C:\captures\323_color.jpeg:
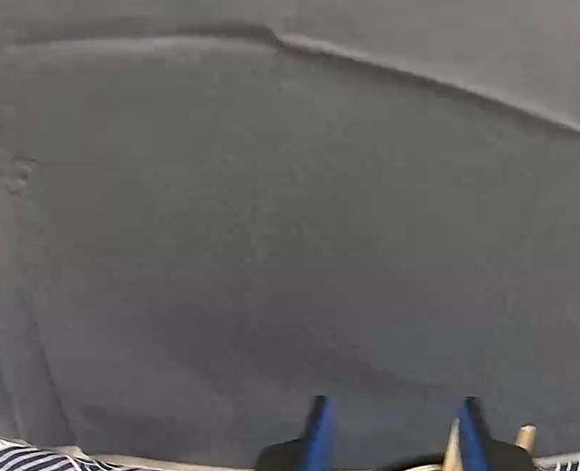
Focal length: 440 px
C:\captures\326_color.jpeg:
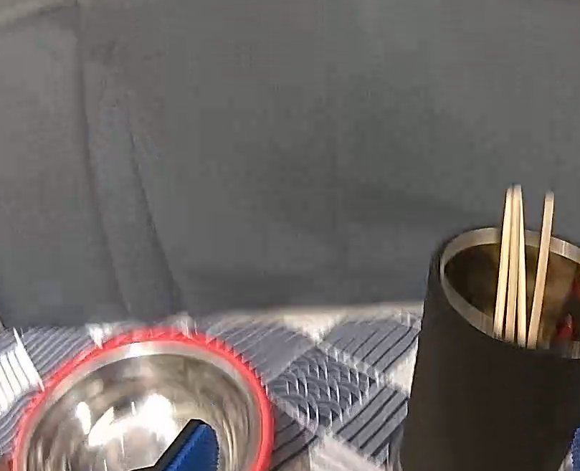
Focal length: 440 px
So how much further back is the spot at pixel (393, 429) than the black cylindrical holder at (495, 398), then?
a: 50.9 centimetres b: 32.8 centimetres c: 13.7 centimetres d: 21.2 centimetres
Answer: c
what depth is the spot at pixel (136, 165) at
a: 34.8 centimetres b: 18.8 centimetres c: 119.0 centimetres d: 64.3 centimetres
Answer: a
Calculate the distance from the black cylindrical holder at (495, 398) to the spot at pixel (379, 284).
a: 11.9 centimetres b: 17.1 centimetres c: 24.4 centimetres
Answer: c
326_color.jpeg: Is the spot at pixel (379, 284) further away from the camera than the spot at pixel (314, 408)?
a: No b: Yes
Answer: b
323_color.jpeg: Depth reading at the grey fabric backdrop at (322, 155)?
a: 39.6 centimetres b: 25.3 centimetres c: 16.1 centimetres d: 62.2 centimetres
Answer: b
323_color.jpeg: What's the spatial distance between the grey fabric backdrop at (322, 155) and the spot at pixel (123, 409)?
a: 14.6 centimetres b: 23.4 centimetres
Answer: b
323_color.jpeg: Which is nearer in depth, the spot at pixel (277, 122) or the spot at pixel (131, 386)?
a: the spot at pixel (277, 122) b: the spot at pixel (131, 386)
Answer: a
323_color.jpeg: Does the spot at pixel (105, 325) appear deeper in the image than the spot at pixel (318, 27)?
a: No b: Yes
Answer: b
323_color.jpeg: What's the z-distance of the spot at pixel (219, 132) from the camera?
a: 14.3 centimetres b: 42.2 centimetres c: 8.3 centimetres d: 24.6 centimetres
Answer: d
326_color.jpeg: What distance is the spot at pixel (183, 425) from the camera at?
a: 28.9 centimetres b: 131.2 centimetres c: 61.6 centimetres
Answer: a
